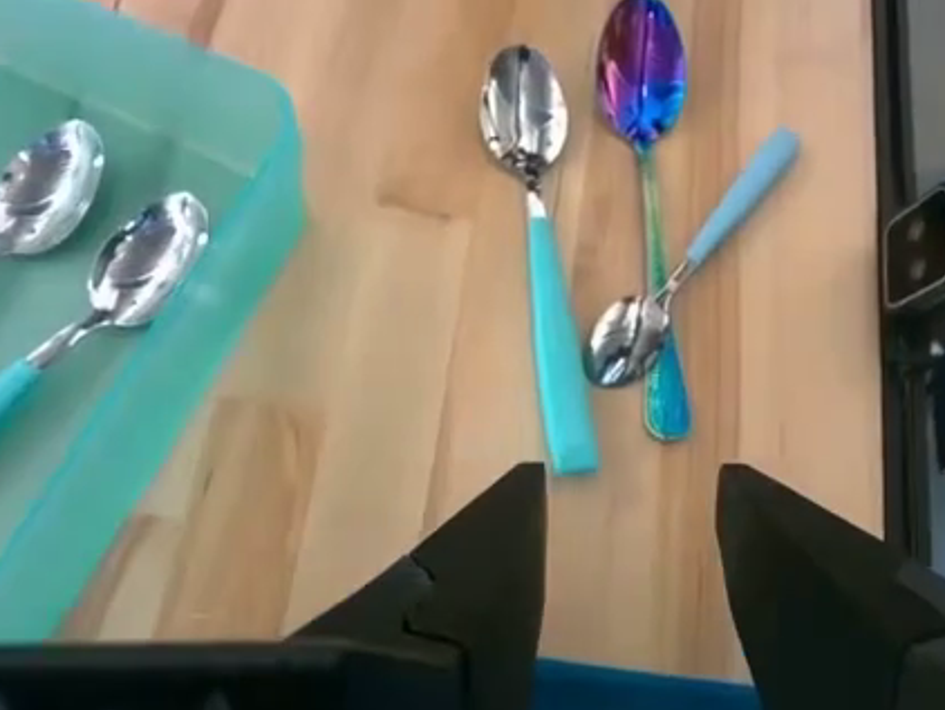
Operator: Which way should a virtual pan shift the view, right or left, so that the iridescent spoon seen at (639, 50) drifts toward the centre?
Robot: right
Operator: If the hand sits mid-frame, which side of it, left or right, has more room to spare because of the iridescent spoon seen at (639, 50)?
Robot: left
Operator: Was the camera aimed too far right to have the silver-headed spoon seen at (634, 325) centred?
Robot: no
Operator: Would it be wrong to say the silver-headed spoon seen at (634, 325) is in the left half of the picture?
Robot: yes
